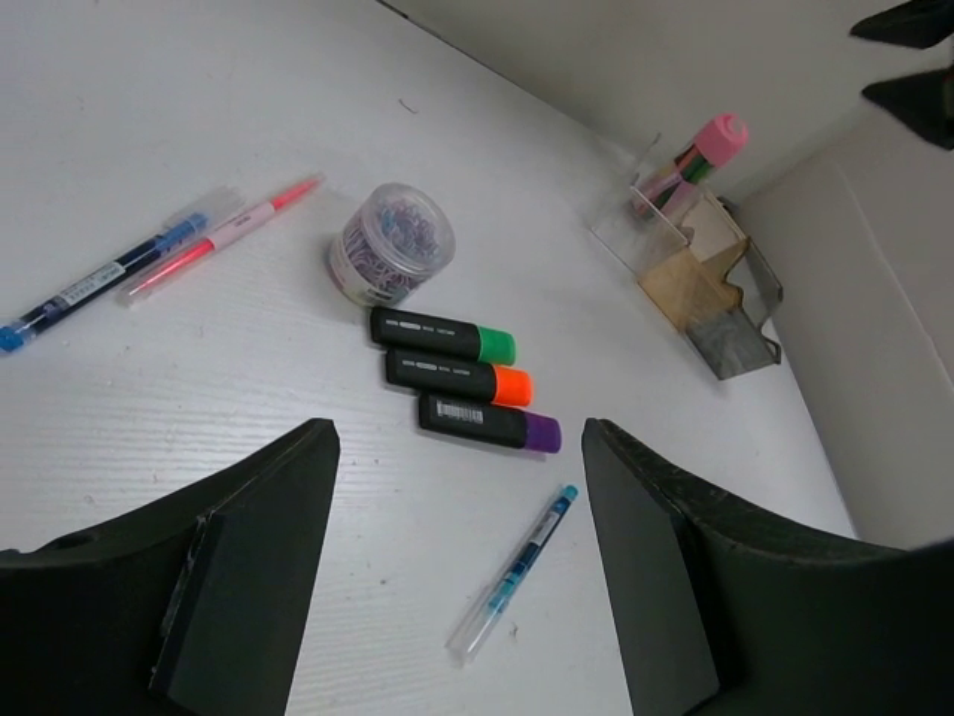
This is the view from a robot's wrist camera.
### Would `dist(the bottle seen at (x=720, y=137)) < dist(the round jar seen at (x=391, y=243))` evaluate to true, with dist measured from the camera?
No.

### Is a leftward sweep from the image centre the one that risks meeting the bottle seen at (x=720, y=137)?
No.

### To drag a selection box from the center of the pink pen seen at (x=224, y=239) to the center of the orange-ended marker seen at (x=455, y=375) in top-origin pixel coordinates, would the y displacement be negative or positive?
Positive.

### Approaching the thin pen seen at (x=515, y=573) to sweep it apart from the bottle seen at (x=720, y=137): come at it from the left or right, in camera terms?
Right.

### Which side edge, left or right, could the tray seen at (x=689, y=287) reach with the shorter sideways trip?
Right.

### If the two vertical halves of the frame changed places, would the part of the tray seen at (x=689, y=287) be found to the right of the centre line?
No.

